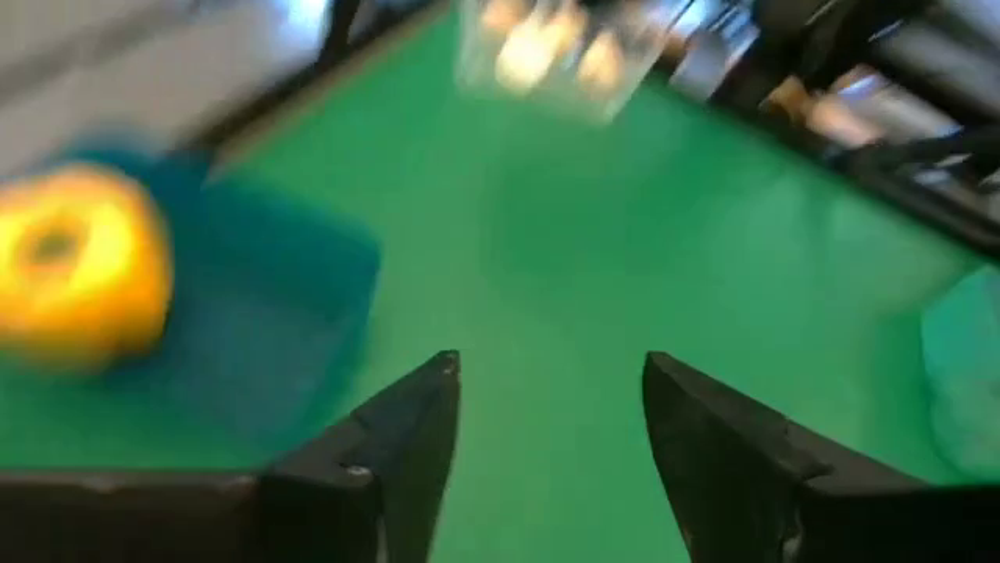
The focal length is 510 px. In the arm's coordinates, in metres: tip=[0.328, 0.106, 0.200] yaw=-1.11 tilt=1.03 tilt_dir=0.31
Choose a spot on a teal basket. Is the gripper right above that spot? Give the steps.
Teal basket: at (247, 366)
Where the gripper would land: (429, 556)
Error right in the picture ≈ -0.118 m
Error up in the picture ≈ 0.095 m
Picture right, in the arm's axes = (cos(yaw), sin(yaw)) = (cos(-1.11), sin(-1.11)) = (0.445, -0.896)
Picture up, in the arm's axes = (-sin(yaw), cos(yaw)) = (0.896, 0.445)
Move = error right * picture right + error up * picture up = -0.118 * (0.445, -0.896) + 0.095 * (0.896, 0.445) = (0.033, 0.148) m
New position = tip + move = (0.328, 0.106) + (0.033, 0.148) = (0.361, 0.254) m
Distance to move = sqrt(0.033^2 + 0.148^2) = 0.152 m
Lined up (within 0.02 m)? 0.152 >= 0.02, so no
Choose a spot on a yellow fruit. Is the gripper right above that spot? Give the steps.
Yellow fruit: at (85, 247)
Where the gripper would land: (429, 556)
Error right in the picture ≈ -0.187 m
Error up in the picture ≈ 0.111 m
Picture right, in the arm's axes = (cos(yaw), sin(yaw)) = (cos(-1.11), sin(-1.11)) = (0.445, -0.896)
Picture up, in the arm's axes = (-sin(yaw), cos(yaw)) = (0.896, 0.445)
Move = error right * picture right + error up * picture up = -0.187 * (0.445, -0.896) + 0.111 * (0.896, 0.445) = (0.016, 0.217) m
New position = tip + move = (0.328, 0.106) + (0.016, 0.217) = (0.344, 0.323) m
Distance to move = sqrt(0.016^2 + 0.217^2) = 0.218 m
Lined up (within 0.02 m)? 0.218 >= 0.02, so no
